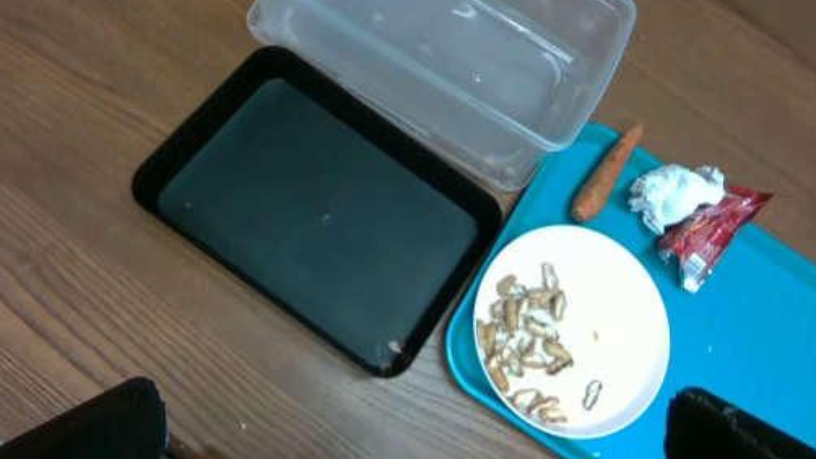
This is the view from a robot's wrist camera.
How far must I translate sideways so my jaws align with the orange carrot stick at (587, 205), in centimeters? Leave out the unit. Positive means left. -16.1
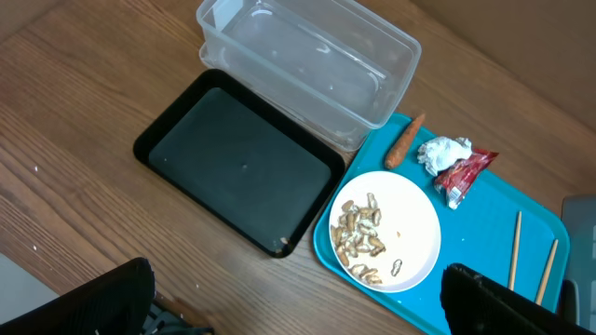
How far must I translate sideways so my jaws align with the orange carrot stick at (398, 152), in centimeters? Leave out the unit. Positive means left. -16.7
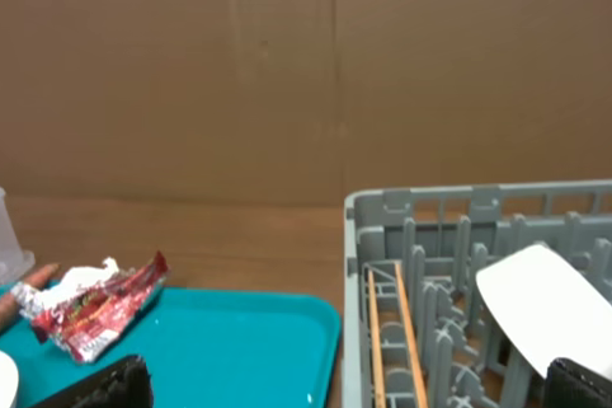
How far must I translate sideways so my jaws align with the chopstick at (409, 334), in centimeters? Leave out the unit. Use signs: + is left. -5.0
